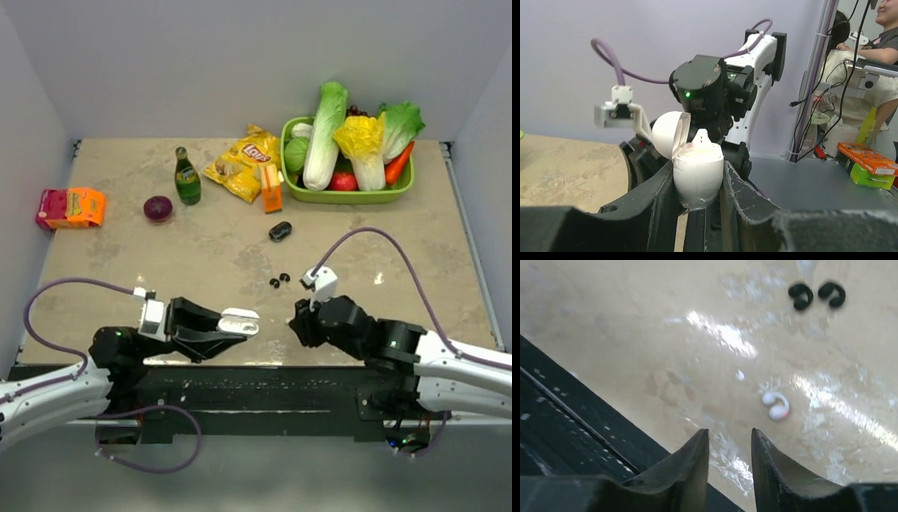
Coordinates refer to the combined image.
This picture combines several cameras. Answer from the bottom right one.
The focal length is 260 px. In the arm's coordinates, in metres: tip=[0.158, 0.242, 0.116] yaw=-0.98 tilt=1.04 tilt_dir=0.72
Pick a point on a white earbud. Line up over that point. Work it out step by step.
White earbud: pixel (777, 407)
Going straight down, the gripper lands at: (755, 437)
Offset right in the picture ≈ 0.023 m
Offset up in the picture ≈ 0.028 m
Picture right, in the arm's axes = (cos(yaw), sin(yaw)) = (cos(-0.98), sin(-0.98)) = (0.557, -0.830)
Picture up, in the arm's axes = (-sin(yaw), cos(yaw)) = (0.830, 0.557)
Move = offset right * picture right + offset up * picture up = 0.023 * (0.557, -0.830) + 0.028 * (0.830, 0.557) = (0.036, -0.003) m
Target = tip + move = (0.158, 0.242) + (0.036, -0.003) = (0.194, 0.239) m
Length of the move = sqrt(0.036^2 + (-0.003)^2) = 0.036 m
Already lined up (within 0.02 m)? 0.036 >= 0.02, so no
